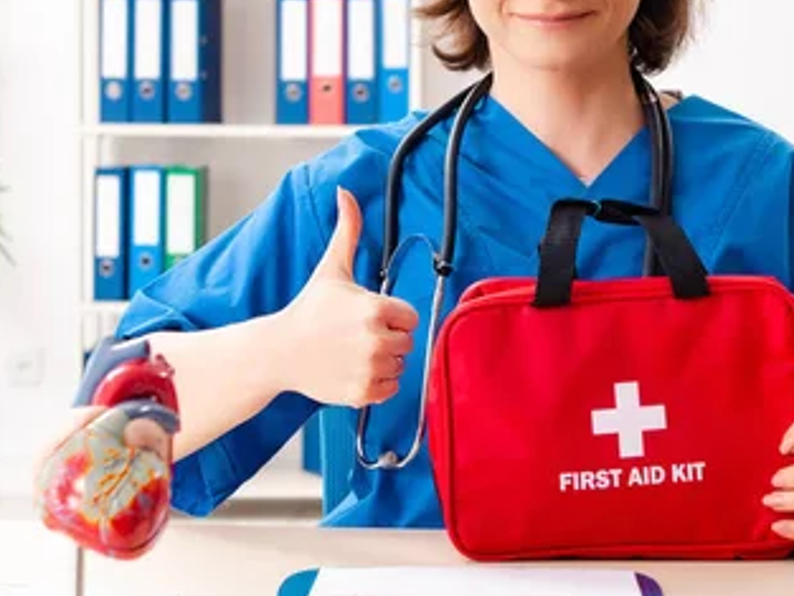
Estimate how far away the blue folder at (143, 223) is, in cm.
439.8
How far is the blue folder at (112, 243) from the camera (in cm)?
439.8
